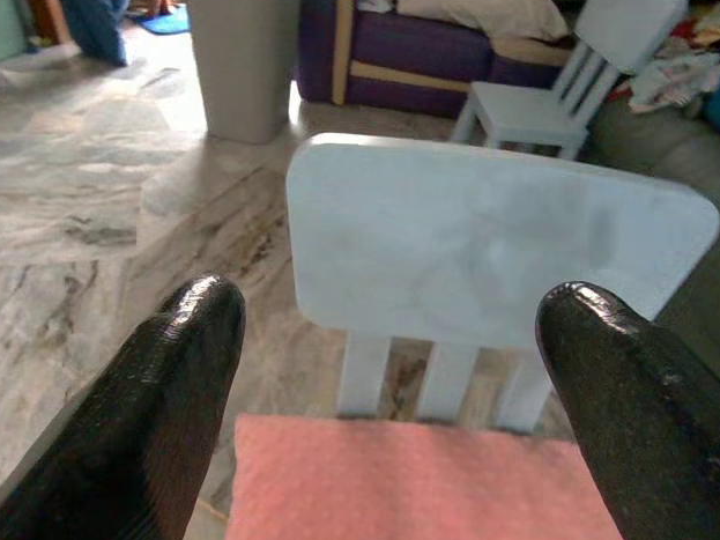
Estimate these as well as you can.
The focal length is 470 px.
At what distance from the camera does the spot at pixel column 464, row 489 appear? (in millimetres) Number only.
451
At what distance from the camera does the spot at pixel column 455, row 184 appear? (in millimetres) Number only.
386
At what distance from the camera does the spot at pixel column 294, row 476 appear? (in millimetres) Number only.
459
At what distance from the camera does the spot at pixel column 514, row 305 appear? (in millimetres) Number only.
444
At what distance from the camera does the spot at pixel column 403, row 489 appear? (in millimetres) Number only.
446
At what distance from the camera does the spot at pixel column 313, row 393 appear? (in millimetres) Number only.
924
